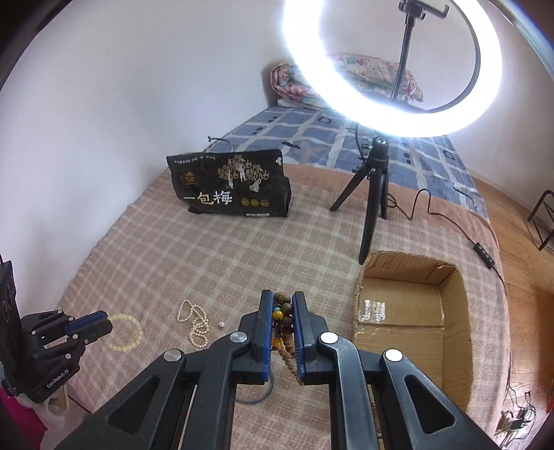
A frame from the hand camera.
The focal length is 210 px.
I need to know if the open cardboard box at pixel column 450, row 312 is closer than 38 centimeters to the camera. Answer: Yes
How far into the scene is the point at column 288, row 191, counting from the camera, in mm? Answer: ~429 millimeters
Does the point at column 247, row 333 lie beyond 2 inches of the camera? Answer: Yes
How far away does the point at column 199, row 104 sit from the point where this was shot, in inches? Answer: ~23.5 inches
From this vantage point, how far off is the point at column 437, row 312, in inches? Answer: ~10.1 inches
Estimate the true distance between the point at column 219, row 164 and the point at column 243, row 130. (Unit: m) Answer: ~0.550 meters
